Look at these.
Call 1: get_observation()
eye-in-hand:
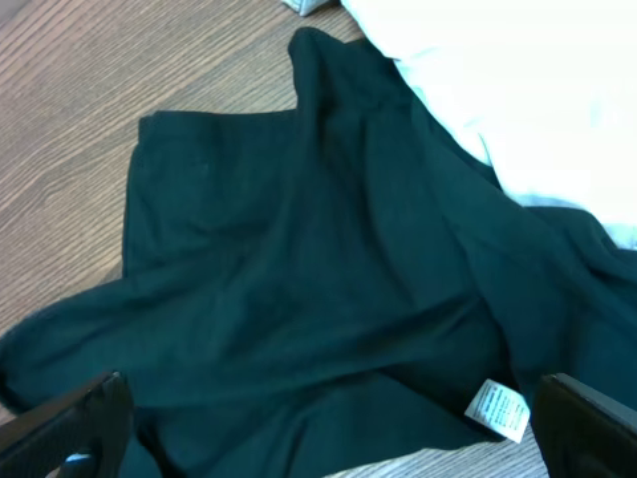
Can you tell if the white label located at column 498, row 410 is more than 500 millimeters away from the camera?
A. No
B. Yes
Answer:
A.
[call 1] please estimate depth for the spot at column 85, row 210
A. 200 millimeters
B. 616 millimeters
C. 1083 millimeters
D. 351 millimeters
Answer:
D.
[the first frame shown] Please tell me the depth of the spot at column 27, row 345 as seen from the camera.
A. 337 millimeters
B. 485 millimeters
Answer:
A.
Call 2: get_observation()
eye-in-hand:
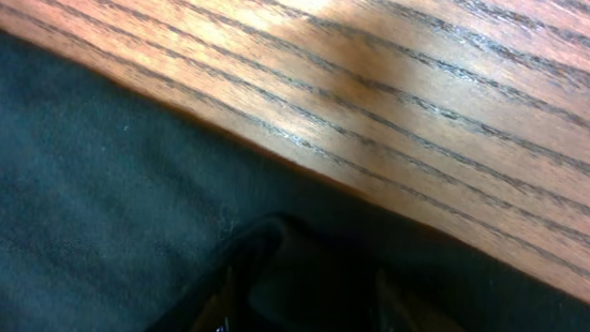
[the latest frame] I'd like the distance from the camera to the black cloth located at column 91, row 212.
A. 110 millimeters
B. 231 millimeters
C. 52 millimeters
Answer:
A.
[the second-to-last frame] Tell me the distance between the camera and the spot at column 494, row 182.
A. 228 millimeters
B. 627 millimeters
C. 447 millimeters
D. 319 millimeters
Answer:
A.
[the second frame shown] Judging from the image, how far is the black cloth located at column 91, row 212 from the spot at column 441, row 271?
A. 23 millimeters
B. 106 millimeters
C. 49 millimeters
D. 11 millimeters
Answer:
B.
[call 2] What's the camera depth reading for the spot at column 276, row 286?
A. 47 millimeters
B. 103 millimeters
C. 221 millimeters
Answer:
B.
